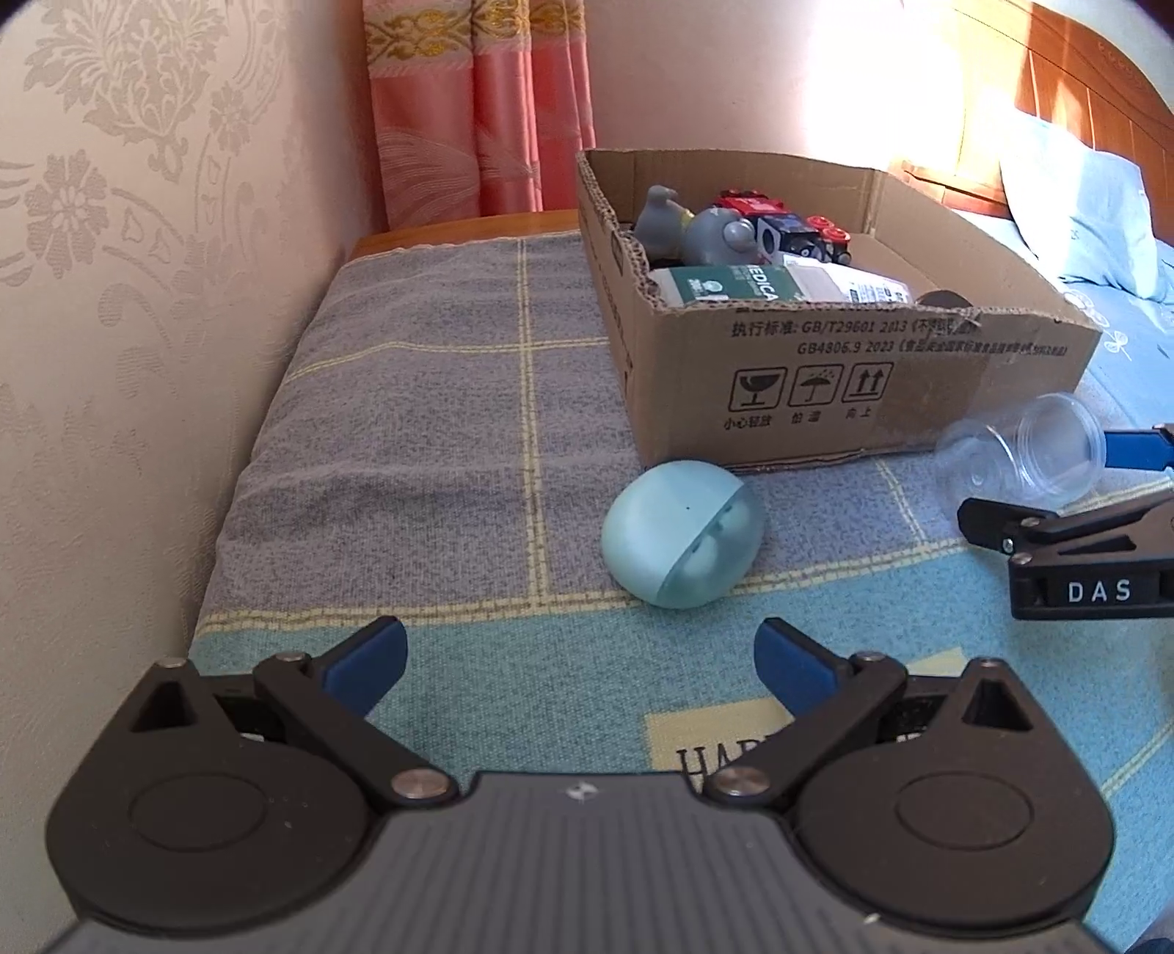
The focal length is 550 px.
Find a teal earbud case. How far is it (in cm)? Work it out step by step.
Pixel: (679, 533)
Opposite edges: (618, 496), (746, 572)
Span in the image = √((746 − 618)² + (572 − 496)²) = 149 px
Actual span ≈ 5.0 cm
Depth = focal length × actual span ÷ span in the image = 550 × 5.0 ÷ 149 = 18.5 cm
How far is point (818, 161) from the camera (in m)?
0.34
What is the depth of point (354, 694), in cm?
10.2
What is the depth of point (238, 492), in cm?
20.8
